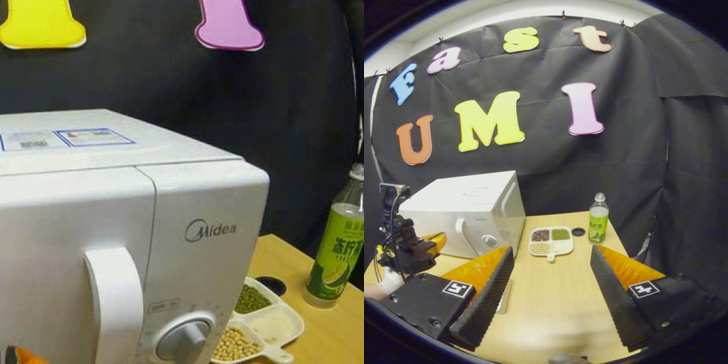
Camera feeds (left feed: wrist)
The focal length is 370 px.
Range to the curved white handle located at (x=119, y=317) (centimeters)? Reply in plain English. The curved white handle located at (x=119, y=317) sits 14 centimeters from the camera.
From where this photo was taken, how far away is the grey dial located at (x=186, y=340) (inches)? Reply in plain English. The camera sees the grey dial located at (x=186, y=340) at a depth of 8 inches.
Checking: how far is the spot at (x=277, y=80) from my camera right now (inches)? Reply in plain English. The estimated depth of the spot at (x=277, y=80) from the camera is 29 inches.
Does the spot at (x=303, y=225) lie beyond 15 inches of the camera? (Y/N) Y
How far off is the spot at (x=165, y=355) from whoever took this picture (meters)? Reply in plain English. The spot at (x=165, y=355) is at a depth of 0.20 meters.
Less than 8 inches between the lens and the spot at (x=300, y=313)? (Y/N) N
